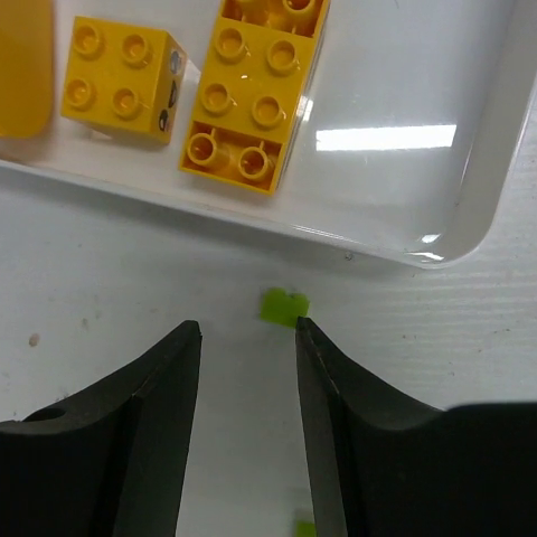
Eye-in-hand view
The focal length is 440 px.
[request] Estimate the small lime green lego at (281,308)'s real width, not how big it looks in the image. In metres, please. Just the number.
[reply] 0.011
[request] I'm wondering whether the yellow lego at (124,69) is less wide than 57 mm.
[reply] yep
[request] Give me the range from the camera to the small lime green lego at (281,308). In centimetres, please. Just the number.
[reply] 15.6
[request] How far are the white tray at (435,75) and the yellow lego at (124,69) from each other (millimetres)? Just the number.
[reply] 99
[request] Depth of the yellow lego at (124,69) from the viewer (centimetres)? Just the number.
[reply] 13.6
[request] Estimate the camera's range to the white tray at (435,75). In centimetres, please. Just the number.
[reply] 14.3
